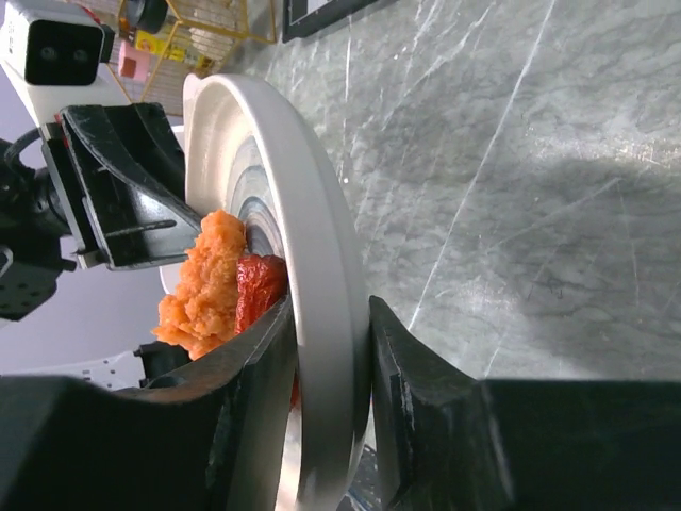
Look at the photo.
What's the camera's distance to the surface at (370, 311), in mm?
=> 123 millimeters
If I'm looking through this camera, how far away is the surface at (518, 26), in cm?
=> 26.4 centimeters
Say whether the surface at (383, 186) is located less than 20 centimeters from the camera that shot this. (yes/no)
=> No
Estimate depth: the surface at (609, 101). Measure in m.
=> 0.225 meters
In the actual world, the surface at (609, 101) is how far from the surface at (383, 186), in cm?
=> 18.8 centimeters
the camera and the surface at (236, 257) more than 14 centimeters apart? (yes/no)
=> Yes
